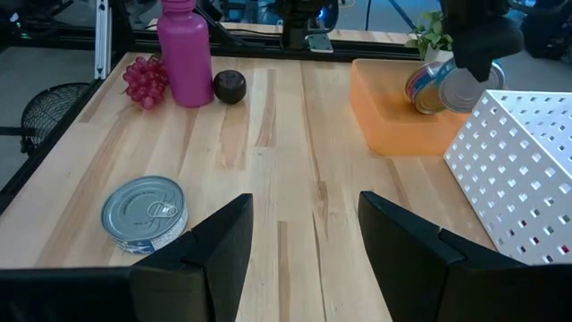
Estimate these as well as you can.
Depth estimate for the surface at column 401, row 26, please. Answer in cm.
307.5
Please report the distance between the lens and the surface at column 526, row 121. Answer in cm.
39.5
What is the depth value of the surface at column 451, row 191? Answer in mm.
401
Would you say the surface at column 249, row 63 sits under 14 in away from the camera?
No
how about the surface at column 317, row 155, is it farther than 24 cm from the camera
Yes
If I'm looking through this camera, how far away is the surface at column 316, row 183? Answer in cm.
39.6
